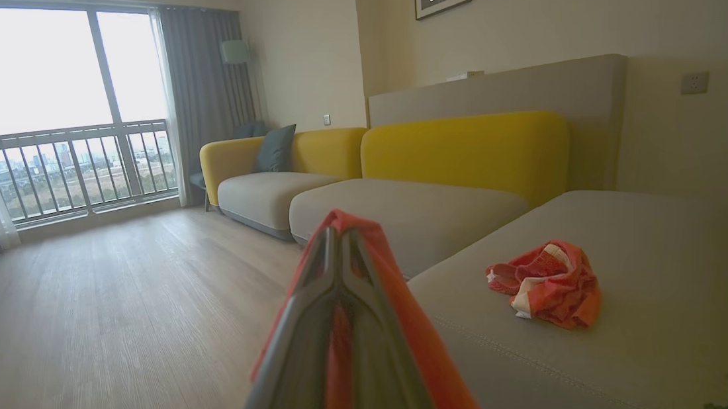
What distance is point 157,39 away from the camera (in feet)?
9.493

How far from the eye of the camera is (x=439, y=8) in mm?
2119

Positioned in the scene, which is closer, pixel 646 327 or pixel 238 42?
pixel 646 327

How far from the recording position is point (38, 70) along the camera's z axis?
8.143 feet

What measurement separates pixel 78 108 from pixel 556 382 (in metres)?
3.791

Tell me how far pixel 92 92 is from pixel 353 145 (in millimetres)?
2571

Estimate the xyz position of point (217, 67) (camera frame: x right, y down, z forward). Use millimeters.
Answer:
(-1518, -1413, 3230)

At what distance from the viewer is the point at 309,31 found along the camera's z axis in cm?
263.4

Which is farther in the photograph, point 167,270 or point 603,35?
point 167,270

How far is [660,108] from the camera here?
1.460 m

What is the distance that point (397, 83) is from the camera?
8.195ft

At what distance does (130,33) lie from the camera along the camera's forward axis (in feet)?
9.374

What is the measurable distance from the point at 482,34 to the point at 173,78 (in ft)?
9.062

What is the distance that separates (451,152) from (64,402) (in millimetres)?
1717

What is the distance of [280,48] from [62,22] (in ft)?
6.119

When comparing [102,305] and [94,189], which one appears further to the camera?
[94,189]

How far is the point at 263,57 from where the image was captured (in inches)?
126.58

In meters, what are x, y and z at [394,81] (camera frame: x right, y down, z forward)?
(0.233, -0.953, 2.511)

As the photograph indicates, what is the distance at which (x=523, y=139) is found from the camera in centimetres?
134.5

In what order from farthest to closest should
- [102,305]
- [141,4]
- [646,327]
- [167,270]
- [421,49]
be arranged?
[141,4]
[421,49]
[167,270]
[102,305]
[646,327]

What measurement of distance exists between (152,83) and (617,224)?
3739 millimetres

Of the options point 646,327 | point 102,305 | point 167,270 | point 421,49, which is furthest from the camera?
point 421,49

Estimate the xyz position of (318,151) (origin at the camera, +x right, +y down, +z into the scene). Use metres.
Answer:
(-0.343, -0.390, 2.362)
